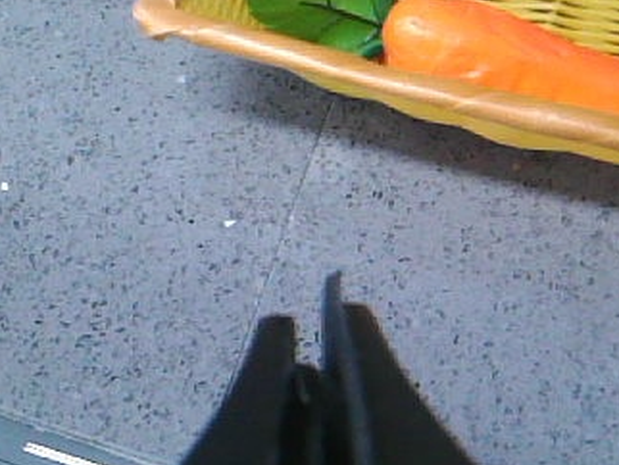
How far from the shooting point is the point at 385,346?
0.334ft

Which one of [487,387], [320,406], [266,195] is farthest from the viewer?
[266,195]

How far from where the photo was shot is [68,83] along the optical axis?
14.91 inches

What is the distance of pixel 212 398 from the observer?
1.067 ft

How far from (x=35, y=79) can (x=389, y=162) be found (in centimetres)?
14.8

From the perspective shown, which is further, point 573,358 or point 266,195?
point 266,195

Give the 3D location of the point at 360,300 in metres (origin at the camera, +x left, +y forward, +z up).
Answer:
(-0.018, 0.337, -0.024)

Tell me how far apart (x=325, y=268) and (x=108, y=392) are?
86 mm

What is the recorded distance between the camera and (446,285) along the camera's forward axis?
33.8 cm

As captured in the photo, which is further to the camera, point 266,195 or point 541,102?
point 266,195

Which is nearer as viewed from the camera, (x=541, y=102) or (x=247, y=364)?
(x=247, y=364)

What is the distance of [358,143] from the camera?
36.2 centimetres

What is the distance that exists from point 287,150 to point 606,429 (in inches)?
5.79

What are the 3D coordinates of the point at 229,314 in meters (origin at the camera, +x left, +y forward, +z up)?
(0.028, 0.337, -0.028)

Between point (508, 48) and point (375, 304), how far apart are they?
10.0 centimetres

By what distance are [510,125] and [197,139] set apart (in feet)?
0.42

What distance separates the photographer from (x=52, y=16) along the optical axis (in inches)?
15.45

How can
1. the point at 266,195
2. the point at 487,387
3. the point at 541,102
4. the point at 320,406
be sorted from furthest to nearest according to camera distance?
the point at 266,195
the point at 487,387
the point at 541,102
the point at 320,406

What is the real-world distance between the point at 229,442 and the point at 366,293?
0.833ft

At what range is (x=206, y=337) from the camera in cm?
33.4

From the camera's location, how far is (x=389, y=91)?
291 millimetres

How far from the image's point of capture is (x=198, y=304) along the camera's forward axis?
33.9 cm

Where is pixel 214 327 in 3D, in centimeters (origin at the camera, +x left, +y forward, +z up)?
(3.3, 33.5, -3.3)
